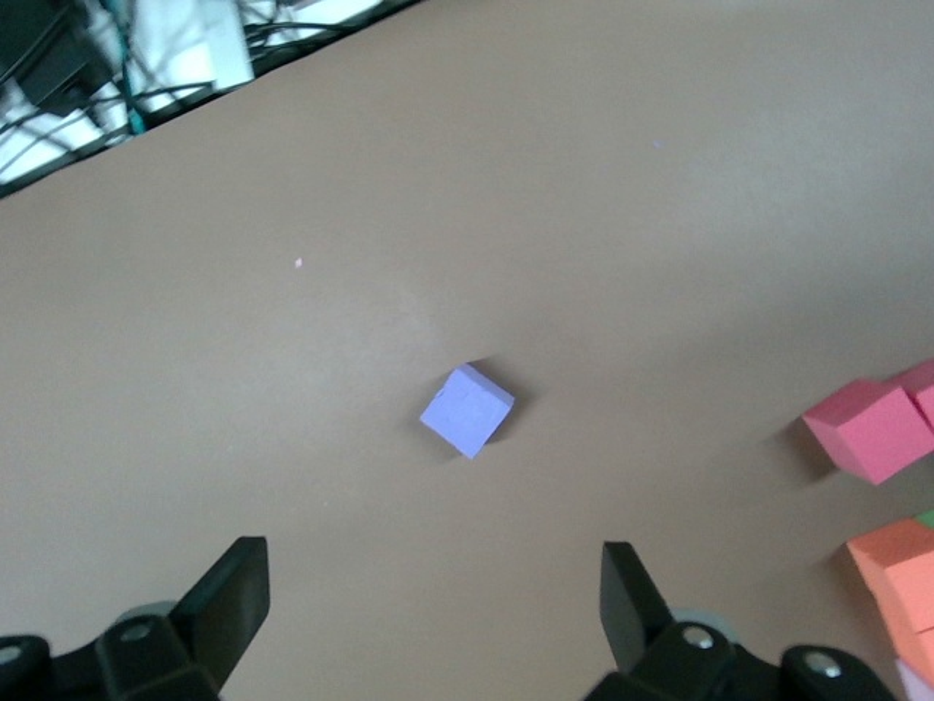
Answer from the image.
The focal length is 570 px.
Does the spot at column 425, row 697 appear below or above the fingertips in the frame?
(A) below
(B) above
(A) below
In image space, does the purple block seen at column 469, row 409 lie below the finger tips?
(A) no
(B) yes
(A) no
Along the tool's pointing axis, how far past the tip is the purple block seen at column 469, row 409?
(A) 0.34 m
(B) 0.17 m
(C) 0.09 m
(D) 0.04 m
(A) 0.34 m
